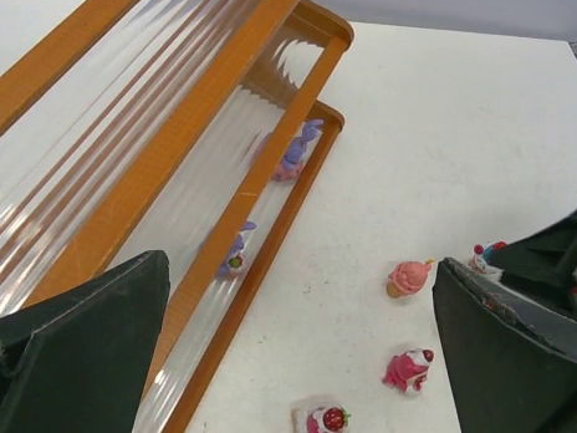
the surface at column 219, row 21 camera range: 34.9 centimeters
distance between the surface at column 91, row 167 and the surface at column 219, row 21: 14.6 centimeters
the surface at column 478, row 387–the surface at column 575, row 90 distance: 95.0 centimeters
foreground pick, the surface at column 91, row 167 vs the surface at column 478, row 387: The surface at column 478, row 387
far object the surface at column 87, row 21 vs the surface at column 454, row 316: The surface at column 87, row 21
